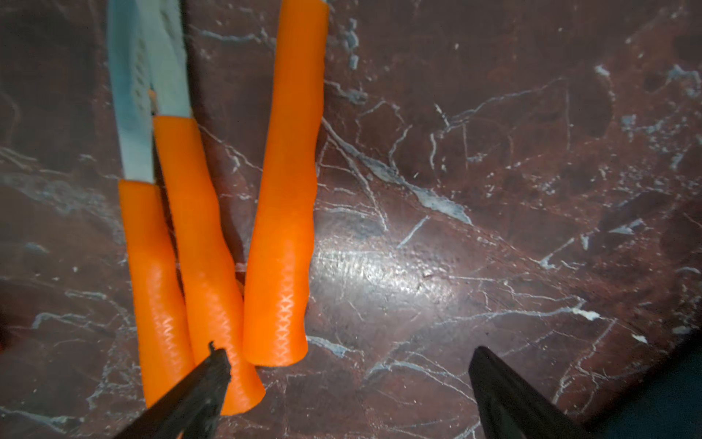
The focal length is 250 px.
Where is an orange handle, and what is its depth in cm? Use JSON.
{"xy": [281, 250], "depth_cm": 10.5}
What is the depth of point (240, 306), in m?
0.123
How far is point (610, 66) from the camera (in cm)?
10.1
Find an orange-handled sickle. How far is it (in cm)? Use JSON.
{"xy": [213, 295], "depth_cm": 11.5}
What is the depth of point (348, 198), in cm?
11.6
